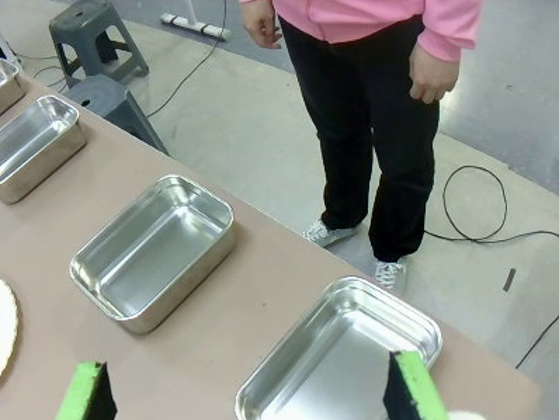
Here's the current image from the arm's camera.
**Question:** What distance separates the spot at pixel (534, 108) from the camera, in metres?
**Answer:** 1.9

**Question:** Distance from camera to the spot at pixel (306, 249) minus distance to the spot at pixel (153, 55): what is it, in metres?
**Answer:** -2.0

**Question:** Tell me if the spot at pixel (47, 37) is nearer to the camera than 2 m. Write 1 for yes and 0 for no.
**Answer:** 0

